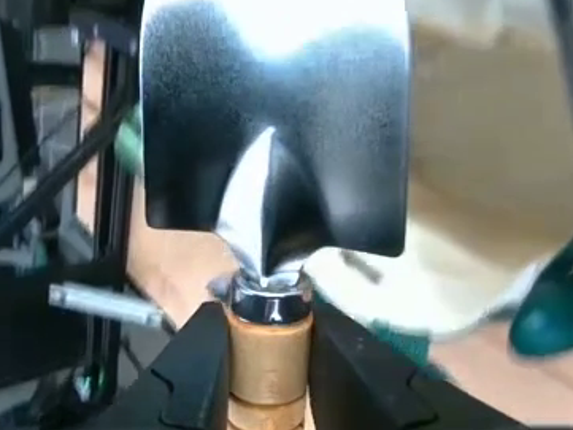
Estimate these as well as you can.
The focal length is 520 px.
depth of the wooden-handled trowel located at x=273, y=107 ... 88 millimetres.
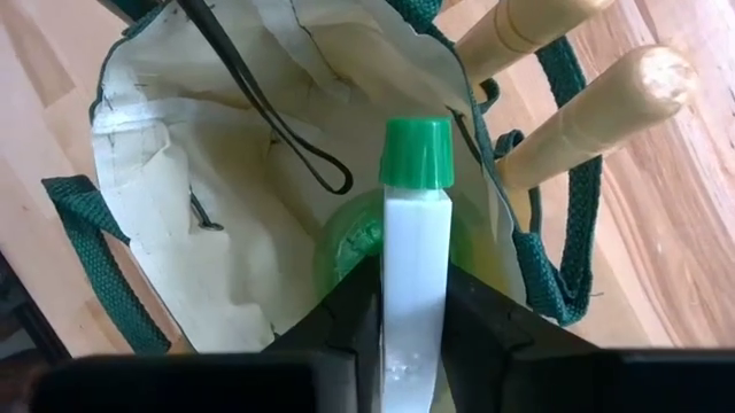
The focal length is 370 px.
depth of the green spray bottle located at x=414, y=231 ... 79 millimetres.
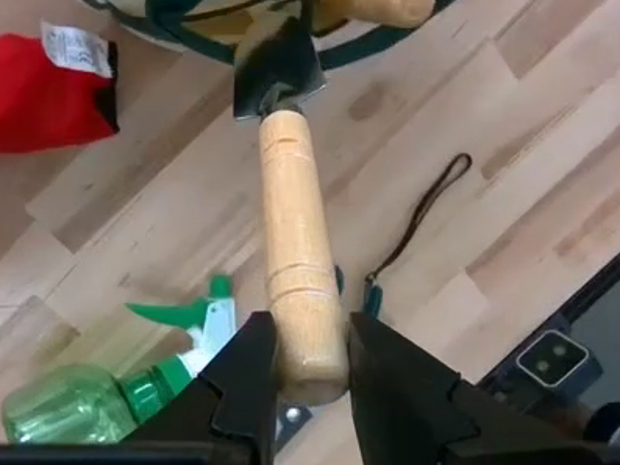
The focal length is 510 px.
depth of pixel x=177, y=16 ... 200 millimetres.
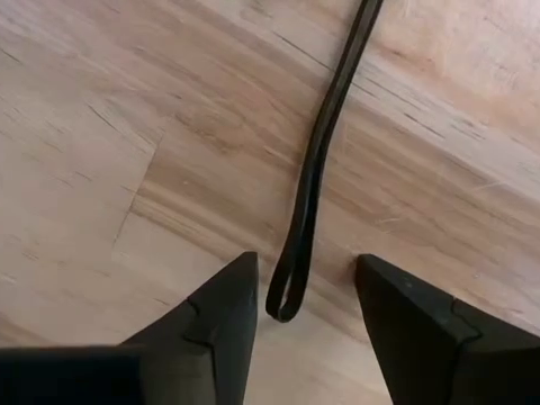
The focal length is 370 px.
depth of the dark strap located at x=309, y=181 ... 101 millimetres.
